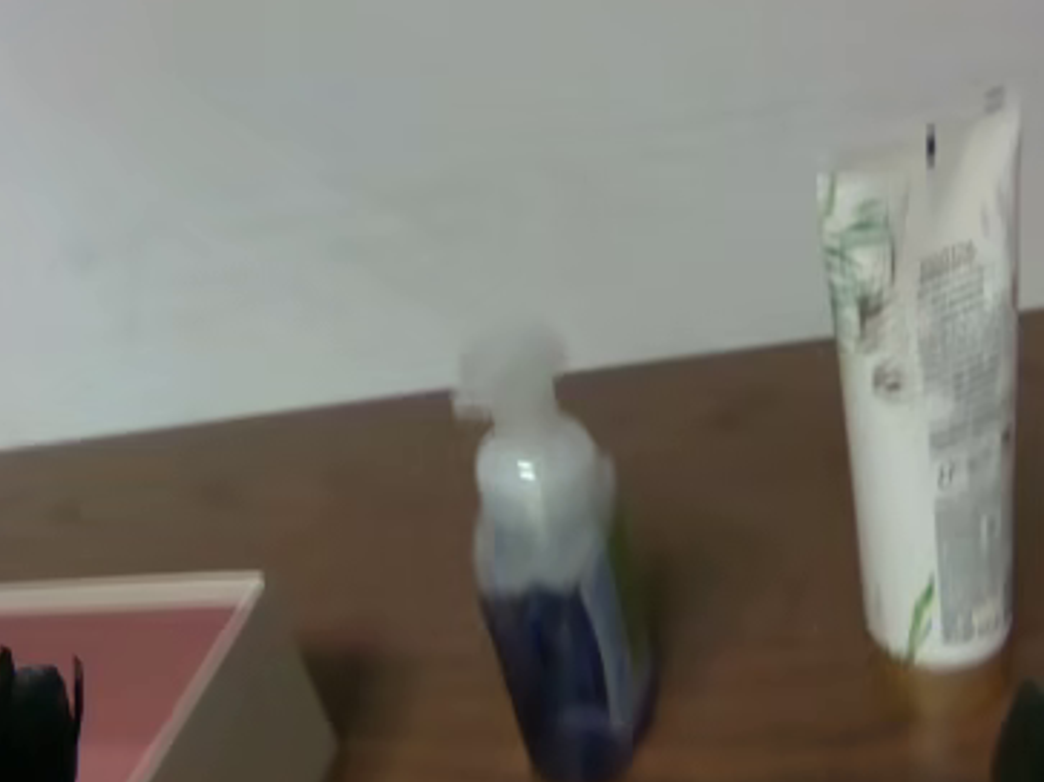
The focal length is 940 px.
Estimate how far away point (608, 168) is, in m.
0.580
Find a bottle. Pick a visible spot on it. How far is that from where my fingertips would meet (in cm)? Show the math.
Where the fingertips would meet: at (530, 749), depth ≈ 9.5 cm
Bottle: at (562, 610), depth ≈ 30.9 cm
Forward = object depth - fingertip depth = 30.9 - 9.5 = 21.4 cm
Right of the fingertips ≈ 1.0 cm
Down from the fingertips ≈ 3.3 cm
Distance = √(forward² + right² + down²) = √(21.4² + 1.0² + 3.3²) = 21.7 cm
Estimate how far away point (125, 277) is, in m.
0.663
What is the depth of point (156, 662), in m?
0.379
